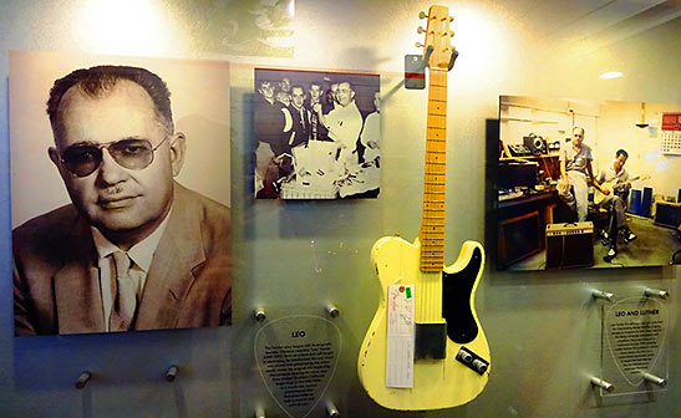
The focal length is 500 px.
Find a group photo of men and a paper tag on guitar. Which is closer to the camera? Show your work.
Group photo of men: pixel (585, 185), depth ≈ 135.9 cm
Paper tag on guitar: pixel (400, 336), depth ≈ 119.0 cm
Depths: 119.0 < 135.9
Closer: paper tag on guitar
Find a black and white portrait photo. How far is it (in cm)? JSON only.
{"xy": [120, 193], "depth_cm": 117.0}
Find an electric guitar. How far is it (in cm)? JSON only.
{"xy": [428, 283], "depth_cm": 119.6}
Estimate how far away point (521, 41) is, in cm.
135.5
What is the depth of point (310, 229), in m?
1.270
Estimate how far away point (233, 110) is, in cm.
121.7
